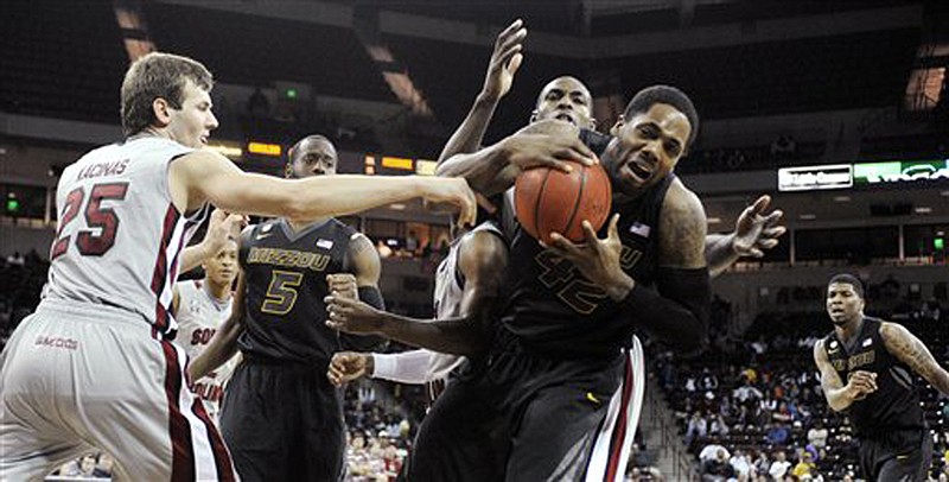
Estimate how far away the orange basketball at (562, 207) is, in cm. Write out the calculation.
Opposite edges: (514, 202), (611, 202)
Actual size ≈ 34.0 cm
Size in pixels = 611 - 514 = 97 px
Focal length ≈ 1100 px
Depth = focal length * actual size / size in pixels = 1100 * 34.0 / 97 = 385.6 cm
